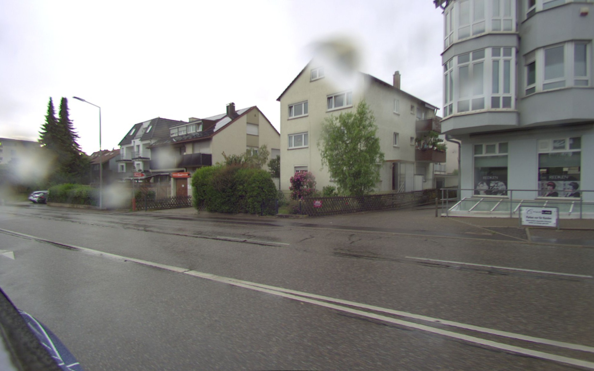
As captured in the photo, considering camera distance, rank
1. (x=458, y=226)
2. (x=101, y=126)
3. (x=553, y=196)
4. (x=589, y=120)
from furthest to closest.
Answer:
1. (x=101, y=126)
2. (x=553, y=196)
3. (x=589, y=120)
4. (x=458, y=226)

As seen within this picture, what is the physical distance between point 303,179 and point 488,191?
12.9 m

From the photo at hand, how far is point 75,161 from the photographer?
192ft

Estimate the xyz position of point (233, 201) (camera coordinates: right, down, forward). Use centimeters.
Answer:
(-318, 89, 1664)

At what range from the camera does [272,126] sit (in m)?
38.5

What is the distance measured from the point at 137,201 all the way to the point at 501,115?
75.7 ft

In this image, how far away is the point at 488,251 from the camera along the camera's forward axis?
1401 cm

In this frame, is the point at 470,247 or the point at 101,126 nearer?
the point at 470,247

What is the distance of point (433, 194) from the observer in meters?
24.8

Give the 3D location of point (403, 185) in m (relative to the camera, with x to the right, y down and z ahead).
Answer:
(9.61, 0.04, 26.67)

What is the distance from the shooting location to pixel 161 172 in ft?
129

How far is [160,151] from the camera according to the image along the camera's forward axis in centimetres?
4239

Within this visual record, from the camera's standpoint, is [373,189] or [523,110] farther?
[373,189]

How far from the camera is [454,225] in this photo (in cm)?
1062

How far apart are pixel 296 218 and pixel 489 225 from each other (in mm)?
7609

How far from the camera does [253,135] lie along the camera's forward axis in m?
36.4

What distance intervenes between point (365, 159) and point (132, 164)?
42404 millimetres

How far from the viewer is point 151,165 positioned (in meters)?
40.8

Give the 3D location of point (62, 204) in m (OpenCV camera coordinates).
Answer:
(-22.99, 1.97, 30.85)

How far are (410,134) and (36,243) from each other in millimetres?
27246

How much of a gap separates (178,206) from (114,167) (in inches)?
1660

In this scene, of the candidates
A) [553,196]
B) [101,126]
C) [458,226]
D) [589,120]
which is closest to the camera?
[458,226]

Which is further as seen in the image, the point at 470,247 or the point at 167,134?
the point at 167,134
